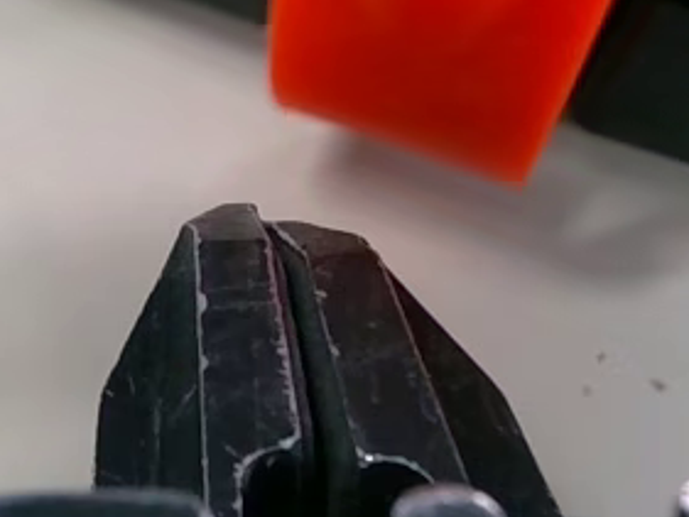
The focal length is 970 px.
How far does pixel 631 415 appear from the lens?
113 mm

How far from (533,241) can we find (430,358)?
51 mm

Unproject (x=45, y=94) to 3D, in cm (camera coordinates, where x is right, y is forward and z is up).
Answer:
(-4.0, 12.4, 2.2)

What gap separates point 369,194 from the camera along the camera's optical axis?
0.121m

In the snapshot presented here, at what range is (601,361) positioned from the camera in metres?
0.115

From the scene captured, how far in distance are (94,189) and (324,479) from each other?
66 millimetres

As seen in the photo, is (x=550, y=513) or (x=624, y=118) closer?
(x=550, y=513)

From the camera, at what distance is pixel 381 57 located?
9.3 cm

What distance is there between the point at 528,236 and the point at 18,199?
0.063 meters

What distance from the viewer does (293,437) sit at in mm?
64

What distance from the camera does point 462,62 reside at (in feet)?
0.300

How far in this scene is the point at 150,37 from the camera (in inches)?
5.07

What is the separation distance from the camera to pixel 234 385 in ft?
0.220

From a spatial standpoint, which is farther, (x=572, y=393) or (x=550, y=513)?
(x=572, y=393)

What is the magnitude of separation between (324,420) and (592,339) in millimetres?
57

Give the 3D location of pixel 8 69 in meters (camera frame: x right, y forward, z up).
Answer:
(-0.045, 0.126, 0.026)

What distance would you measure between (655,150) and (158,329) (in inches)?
2.50

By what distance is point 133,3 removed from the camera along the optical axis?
130 millimetres

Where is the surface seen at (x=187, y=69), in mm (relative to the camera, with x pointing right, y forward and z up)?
(-21, 127, 25)
